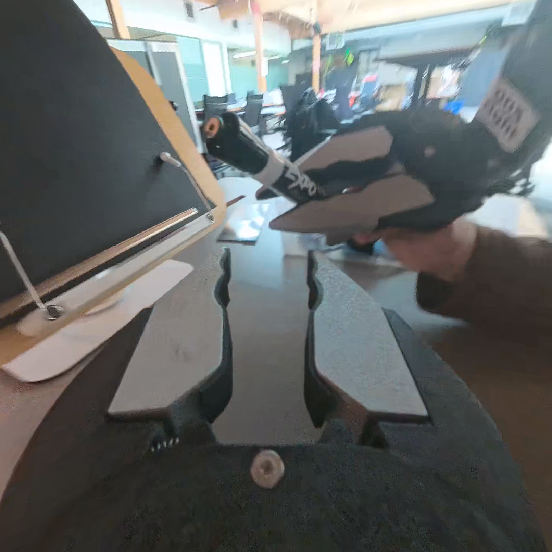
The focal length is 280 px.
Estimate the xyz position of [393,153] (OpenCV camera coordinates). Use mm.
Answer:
(81, -85, 192)

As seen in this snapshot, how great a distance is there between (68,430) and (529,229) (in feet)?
2.024

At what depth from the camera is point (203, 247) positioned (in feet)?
1.551

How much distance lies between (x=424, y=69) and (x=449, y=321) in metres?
2.720

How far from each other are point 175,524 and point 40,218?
0.843ft

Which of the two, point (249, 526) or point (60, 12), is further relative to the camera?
point (60, 12)

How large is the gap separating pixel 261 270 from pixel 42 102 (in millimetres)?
288

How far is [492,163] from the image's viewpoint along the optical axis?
18.2cm

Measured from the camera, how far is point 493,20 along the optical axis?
15.317ft

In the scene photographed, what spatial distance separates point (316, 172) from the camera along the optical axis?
0.175 m

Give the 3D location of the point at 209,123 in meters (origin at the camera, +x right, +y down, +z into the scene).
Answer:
(-0.026, -0.059, 0.106)

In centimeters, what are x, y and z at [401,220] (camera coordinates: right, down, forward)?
(7.3, -3.3, 16.4)

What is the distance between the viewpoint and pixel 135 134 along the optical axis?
307 millimetres

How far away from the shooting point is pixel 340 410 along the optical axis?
2.64 inches

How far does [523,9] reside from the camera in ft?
14.217

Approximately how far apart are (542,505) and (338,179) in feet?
0.770

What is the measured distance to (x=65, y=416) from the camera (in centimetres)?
6.1

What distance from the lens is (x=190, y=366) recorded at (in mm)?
73

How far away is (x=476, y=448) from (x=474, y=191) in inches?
6.65
